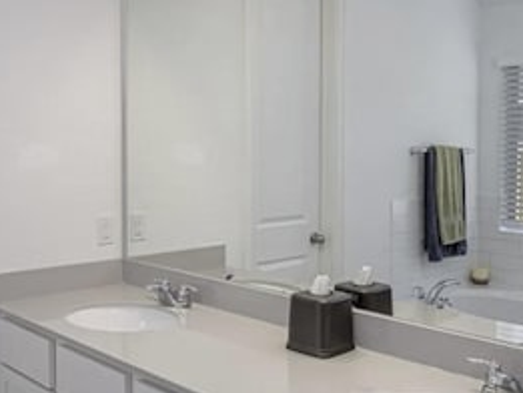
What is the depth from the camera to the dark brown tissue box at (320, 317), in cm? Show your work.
Opposite edges: (321, 275), (320, 358)
Real size across the line of sight ~ 21.2 cm
Size in pixels = sqrt((321 - 320)**2 + (358 - 275)**2) = 83 px
Focal length ~ 690 px
Depth = focal length * real size / size in pixels = 690 * 21.2 / 83 = 176.2 cm
